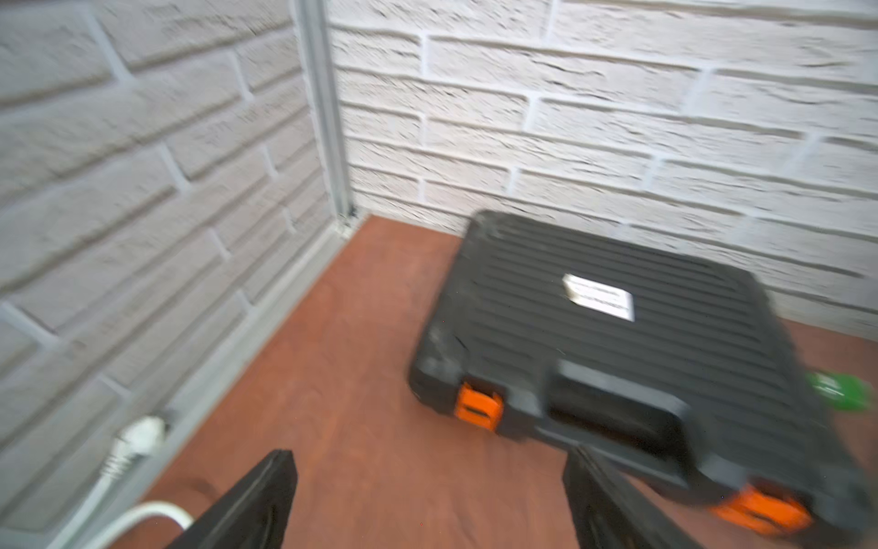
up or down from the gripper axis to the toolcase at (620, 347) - down
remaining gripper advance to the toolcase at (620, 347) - 174 mm
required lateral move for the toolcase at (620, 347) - right
